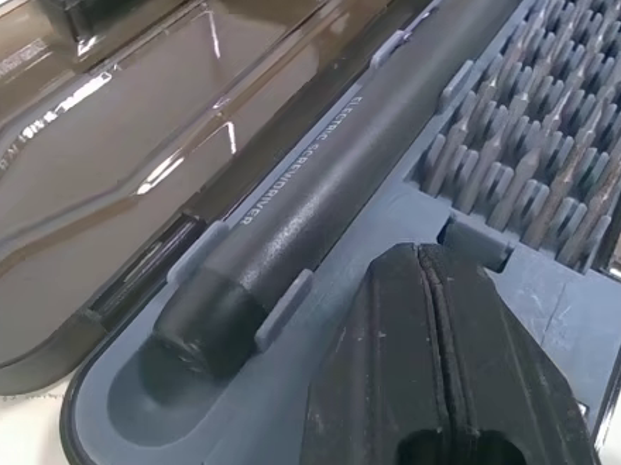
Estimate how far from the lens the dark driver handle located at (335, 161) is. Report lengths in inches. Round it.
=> 5 in.
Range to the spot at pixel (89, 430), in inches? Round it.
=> 4 in.
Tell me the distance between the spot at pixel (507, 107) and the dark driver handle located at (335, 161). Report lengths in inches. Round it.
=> 2 in.
